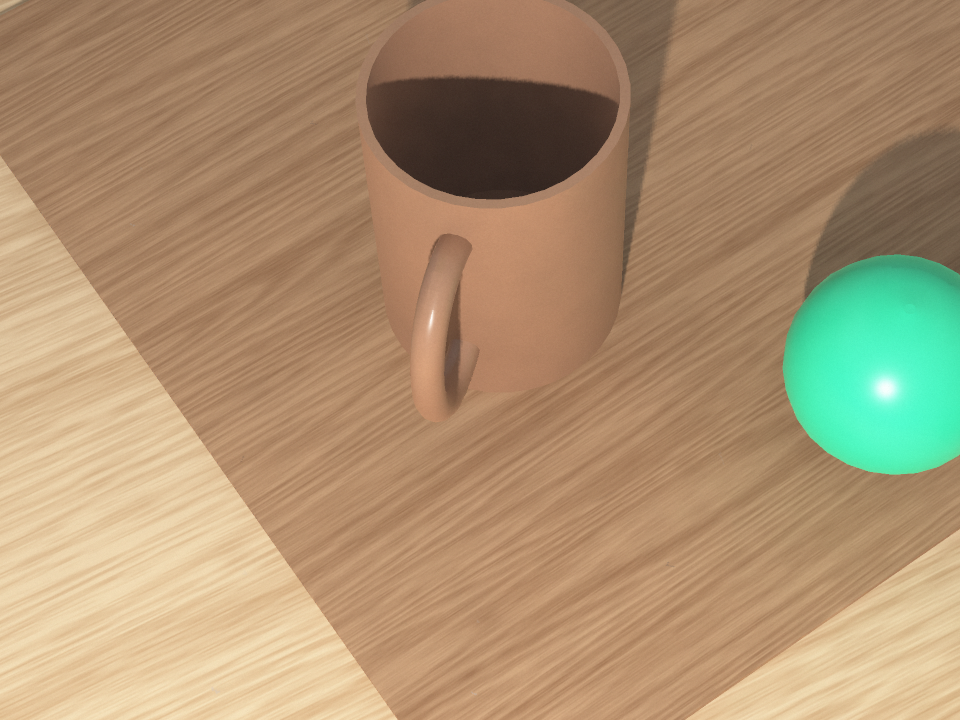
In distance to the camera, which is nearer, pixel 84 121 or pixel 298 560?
pixel 298 560

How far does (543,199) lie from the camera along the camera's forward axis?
57.5cm

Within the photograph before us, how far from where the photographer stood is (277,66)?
2.412ft

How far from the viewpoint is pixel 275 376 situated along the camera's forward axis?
0.674 m

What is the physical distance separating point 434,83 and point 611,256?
0.076 m

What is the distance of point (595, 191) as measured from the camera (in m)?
0.589

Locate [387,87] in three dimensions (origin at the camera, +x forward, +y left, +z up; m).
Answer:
(0.620, 0.028, 0.081)

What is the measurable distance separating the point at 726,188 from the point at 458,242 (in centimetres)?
14.9

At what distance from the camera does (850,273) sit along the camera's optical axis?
0.619m

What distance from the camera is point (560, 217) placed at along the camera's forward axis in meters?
0.587

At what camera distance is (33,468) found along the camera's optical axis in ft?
2.178

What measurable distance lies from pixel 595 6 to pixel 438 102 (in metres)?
0.117

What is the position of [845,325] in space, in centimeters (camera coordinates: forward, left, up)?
(60.6, -10.7, 1.0)

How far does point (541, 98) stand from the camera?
25.65 inches

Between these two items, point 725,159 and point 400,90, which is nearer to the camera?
point 400,90

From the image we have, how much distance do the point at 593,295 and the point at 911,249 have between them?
0.394 ft

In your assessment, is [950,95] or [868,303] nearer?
[868,303]
